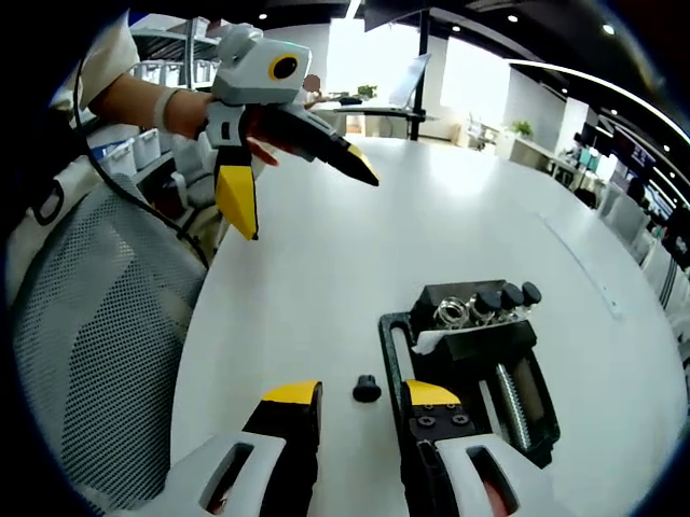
viewer distance to the spot at pixel column 451, row 450 (cm)	4.8
distant one of the spot at pixel column 336, row 456, the spot at pixel column 492, row 275	spot at pixel column 492, row 275
foreground pick, the spot at pixel column 322, row 467 vs the spot at pixel column 451, row 197	spot at pixel column 322, row 467
lens-to-spot at pixel column 486, row 183 distance (cm)	43.1
viewer distance to the spot at pixel column 453, row 226 (cm)	29.0
